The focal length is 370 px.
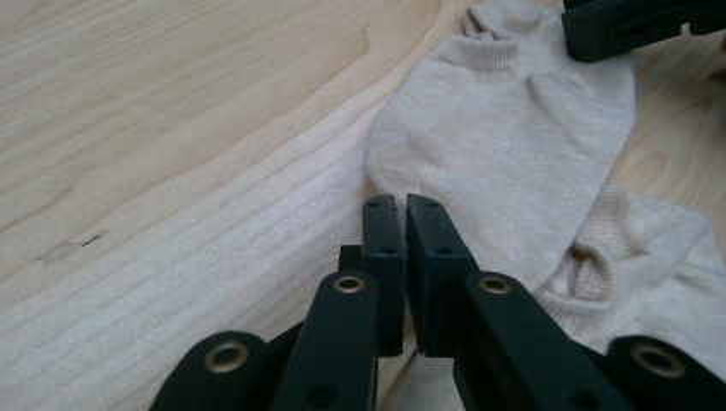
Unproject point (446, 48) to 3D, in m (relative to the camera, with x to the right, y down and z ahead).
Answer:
(0.037, -0.070, 0.166)

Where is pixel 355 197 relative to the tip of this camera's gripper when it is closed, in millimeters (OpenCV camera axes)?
(-12, -10, 17)

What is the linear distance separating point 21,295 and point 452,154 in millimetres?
141

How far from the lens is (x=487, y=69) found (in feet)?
0.541

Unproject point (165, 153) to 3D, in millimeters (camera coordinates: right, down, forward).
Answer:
(-71, -19, 133)

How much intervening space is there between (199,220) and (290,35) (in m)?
0.094

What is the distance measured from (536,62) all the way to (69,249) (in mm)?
196

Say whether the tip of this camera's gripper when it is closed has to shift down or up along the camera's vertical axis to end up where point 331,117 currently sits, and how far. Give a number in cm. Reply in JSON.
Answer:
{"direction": "up", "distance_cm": 4.3}

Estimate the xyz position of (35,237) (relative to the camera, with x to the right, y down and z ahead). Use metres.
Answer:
(-0.102, 0.010, 0.115)

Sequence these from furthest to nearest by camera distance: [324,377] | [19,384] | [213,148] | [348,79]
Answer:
[348,79], [213,148], [19,384], [324,377]

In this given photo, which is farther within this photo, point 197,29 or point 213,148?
point 197,29

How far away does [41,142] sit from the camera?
12.9cm

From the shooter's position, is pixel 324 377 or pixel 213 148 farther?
pixel 213 148

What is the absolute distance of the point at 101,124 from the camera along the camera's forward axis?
0.444 ft

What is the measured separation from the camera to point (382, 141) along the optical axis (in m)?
0.131

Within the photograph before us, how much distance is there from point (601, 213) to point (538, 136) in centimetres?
3.7

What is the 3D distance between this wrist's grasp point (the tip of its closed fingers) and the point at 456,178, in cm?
3.0

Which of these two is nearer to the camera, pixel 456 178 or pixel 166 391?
pixel 166 391

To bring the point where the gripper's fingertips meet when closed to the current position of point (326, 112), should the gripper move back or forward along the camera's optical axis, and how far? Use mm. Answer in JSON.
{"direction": "forward", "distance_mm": 35}

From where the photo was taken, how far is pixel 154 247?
0.386 feet

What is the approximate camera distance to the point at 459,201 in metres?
0.118

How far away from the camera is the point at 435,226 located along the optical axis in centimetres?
8.7

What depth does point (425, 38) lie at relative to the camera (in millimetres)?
175

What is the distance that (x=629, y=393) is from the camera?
55 millimetres

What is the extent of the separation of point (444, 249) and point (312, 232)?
0.190 ft

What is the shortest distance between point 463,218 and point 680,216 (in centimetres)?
8.0

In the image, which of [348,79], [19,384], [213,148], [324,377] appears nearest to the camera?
[324,377]
